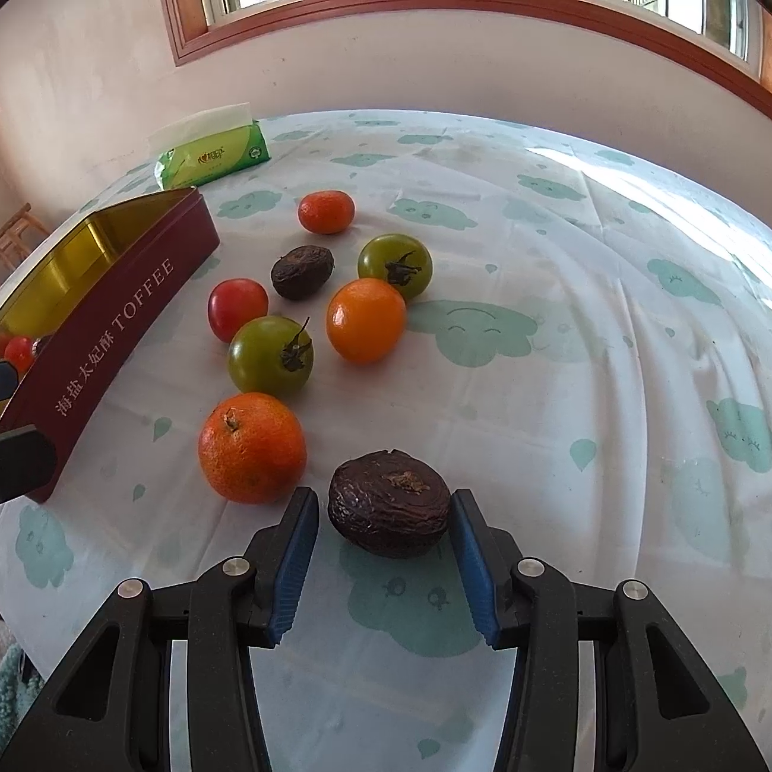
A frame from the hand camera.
If this photo were flipped top to bottom, would the orange at (252, 447) appear to the right or left of the dark wrinkled passion fruit at (389, 511)? Left.
If the dark wrinkled passion fruit at (389, 511) and the orange at (252, 447) were swept leftward together in the camera's view, which of the orange at (252, 447) or the dark wrinkled passion fruit at (389, 511) would be at the back, liable to be bumped from behind? The dark wrinkled passion fruit.
